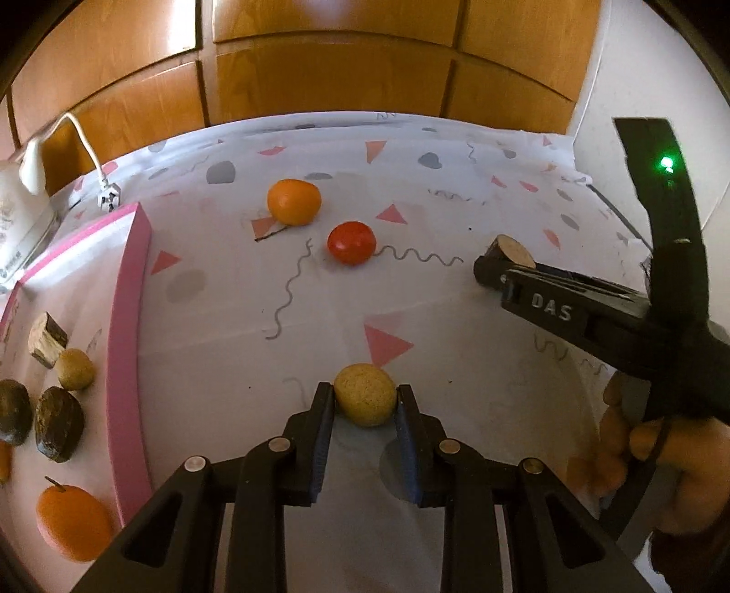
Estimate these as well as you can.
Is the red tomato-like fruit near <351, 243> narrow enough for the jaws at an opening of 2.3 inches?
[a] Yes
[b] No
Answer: a
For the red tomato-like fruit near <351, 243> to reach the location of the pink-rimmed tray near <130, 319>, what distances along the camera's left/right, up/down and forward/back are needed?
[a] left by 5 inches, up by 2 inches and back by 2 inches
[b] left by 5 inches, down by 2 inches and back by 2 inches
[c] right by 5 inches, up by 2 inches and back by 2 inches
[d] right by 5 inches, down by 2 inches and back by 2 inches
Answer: b
